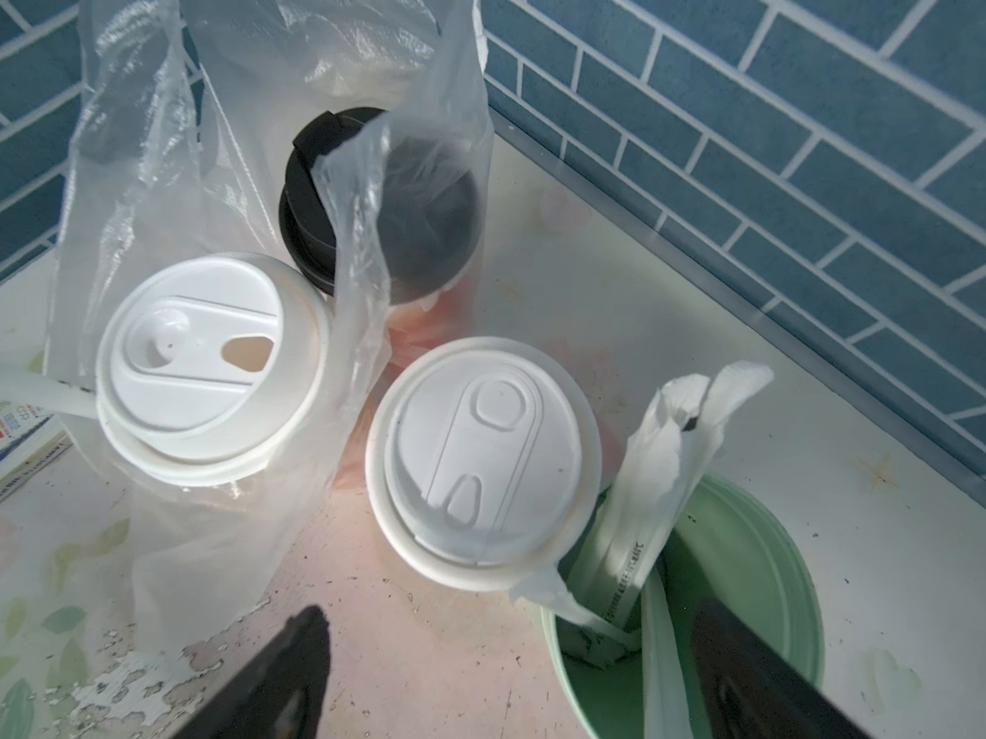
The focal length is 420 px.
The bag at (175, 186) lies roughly 17.8 centimetres from the fingertips.
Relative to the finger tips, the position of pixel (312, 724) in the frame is lower.
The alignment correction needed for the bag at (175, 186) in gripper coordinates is 12.1 centimetres to the left and 8.0 centimetres up.
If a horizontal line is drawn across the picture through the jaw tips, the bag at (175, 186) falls above it.
